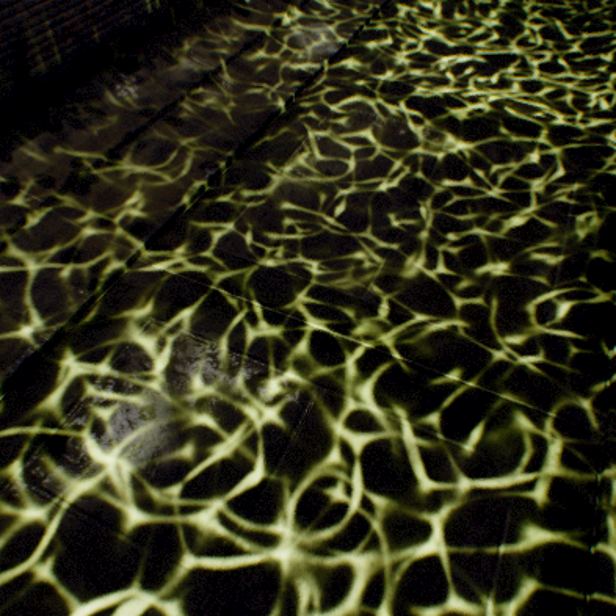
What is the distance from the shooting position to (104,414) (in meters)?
4.53

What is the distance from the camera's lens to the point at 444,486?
13.9 ft

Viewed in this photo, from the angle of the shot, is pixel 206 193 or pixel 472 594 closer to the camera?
pixel 472 594

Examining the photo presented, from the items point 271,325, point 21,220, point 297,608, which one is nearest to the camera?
point 297,608

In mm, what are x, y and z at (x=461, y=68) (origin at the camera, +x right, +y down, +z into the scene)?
(2852, -4450, 9565)

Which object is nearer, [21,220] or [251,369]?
[251,369]

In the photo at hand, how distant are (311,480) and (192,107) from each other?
18.8 feet

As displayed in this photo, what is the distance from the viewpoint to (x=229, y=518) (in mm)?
4025

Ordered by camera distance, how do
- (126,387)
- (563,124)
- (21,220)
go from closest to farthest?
(126,387)
(21,220)
(563,124)

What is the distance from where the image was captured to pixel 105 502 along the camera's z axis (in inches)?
160

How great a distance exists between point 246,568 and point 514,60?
33.1 feet

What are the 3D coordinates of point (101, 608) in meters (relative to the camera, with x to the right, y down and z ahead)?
(-1.52, 2.20, 3.56)

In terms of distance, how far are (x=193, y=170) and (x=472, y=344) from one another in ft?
13.7

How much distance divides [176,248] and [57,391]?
2.10 m

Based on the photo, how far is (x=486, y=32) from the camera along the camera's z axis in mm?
10655

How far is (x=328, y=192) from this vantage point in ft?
22.7

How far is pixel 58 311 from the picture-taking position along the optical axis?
197 inches

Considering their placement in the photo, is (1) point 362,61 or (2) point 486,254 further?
(1) point 362,61

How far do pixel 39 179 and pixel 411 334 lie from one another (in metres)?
4.65

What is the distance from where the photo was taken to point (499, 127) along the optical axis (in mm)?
7842

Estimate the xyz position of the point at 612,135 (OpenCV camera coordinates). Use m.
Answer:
(4.60, -2.60, 7.79)

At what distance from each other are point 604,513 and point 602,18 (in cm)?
1112

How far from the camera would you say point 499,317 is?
5515mm
